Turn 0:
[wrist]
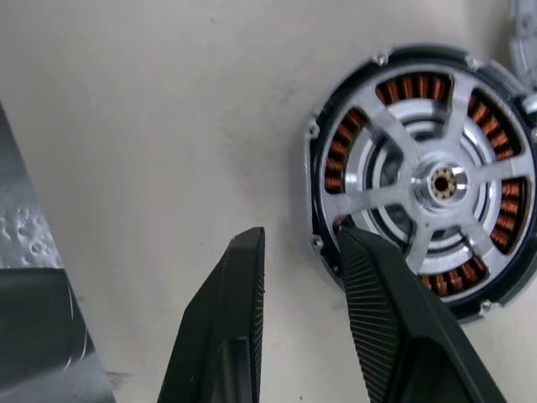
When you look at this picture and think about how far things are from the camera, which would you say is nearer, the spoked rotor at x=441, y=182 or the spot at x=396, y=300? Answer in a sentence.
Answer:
That's the spot at x=396, y=300.
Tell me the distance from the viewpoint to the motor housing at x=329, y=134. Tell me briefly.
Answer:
11.1 cm or so.
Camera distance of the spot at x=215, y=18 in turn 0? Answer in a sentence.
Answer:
The camera is 12.7 cm from the spot at x=215, y=18 in turn 0.
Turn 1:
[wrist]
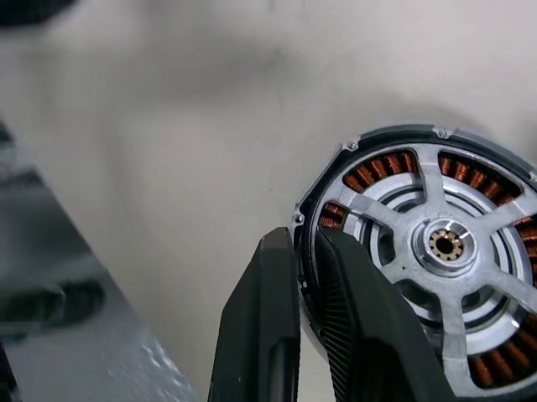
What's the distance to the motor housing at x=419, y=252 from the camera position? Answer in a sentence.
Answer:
It's roughly 9.4 cm from the lens.
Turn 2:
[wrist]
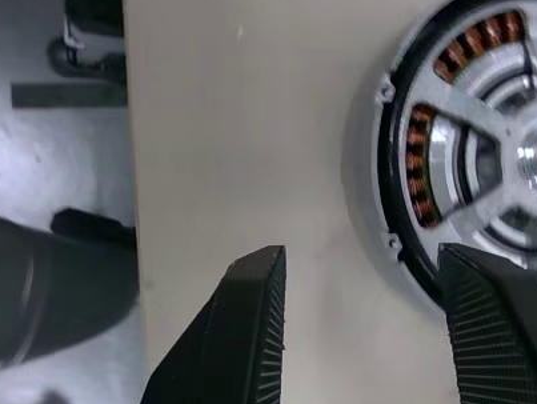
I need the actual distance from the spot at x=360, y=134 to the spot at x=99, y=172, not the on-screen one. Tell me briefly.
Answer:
About 68.6 cm, straight-line.
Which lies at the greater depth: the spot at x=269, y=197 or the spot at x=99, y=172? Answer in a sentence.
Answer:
The spot at x=99, y=172, it's more distant.
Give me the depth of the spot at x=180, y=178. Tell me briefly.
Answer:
Maybe 14.2 cm.
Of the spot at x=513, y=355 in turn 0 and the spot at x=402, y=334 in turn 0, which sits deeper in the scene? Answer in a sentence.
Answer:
The spot at x=513, y=355 in turn 0 is the more distant one.
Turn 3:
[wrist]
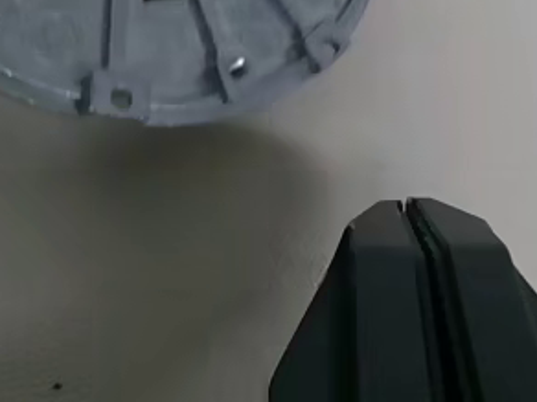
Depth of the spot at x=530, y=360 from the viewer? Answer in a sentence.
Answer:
Its depth is about 6.3 cm.
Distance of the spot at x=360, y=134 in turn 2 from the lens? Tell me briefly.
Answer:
About 14.7 cm from the camera.
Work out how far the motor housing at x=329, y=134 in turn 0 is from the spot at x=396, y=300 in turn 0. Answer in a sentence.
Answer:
The distance is about 6.4 cm.
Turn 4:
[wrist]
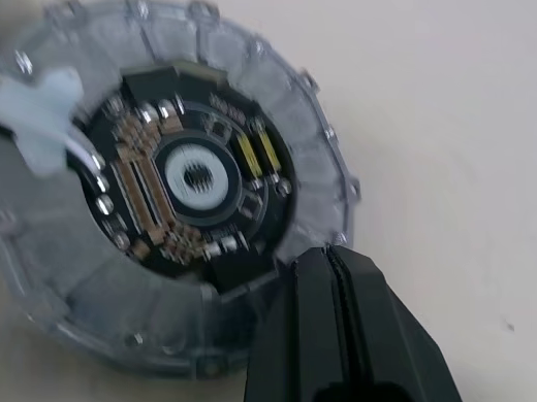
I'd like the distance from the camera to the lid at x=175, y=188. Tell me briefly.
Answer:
Looks like 10.0 cm.
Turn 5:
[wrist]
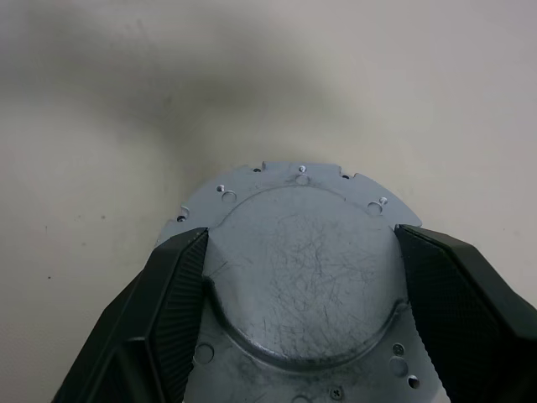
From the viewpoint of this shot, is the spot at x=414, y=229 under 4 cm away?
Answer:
Nope.
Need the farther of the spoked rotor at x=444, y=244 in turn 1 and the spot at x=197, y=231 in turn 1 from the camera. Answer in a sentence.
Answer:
The spot at x=197, y=231 in turn 1 is farther.
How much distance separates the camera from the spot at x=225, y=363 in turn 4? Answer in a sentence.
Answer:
Its depth is about 8.9 cm.
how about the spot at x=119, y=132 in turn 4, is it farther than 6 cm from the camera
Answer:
Yep.
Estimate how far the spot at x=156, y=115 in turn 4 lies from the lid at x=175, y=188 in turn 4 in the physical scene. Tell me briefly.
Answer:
1.9 cm or so.
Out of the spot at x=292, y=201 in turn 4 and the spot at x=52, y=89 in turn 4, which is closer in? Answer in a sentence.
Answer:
The spot at x=52, y=89 in turn 4 is the nearer one.
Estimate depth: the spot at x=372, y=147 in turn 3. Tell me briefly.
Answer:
Somewhere near 12.5 cm.
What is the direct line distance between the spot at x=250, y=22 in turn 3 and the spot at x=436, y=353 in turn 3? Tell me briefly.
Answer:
Somewhere around 5.6 cm.
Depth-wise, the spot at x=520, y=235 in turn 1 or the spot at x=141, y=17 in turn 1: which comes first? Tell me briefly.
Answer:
the spot at x=520, y=235 in turn 1
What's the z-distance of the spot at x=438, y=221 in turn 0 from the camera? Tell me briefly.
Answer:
Looks like 11.3 cm.
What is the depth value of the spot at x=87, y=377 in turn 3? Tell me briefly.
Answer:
Somewhere near 9.8 cm.
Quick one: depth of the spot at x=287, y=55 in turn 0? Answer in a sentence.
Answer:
It's 13.1 cm away.
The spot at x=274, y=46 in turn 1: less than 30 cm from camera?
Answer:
Yep.
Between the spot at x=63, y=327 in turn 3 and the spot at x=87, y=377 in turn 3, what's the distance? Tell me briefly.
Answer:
0.7 cm
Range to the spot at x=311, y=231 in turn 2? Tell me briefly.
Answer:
Maybe 14.6 cm.
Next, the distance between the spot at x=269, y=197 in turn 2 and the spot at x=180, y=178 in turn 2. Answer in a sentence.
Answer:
The distance is about 2.4 cm.
